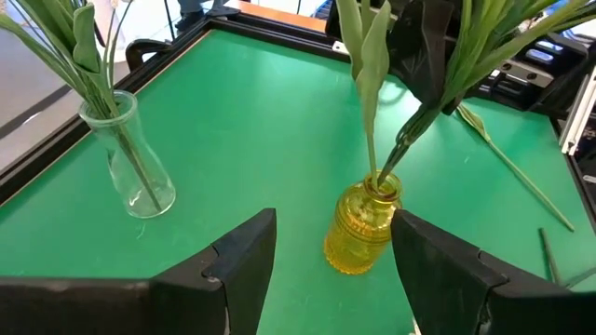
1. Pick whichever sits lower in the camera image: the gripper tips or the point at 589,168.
The gripper tips are lower in the camera image.
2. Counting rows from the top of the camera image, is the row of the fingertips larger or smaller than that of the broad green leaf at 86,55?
The row number is larger for the fingertips.
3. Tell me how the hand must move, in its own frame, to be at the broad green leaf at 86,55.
Move 15.0 centimetres left, 6.0 centimetres up and 11.2 centimetres forward.
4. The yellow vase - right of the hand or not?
Yes
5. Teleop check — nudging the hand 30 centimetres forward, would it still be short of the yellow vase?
No
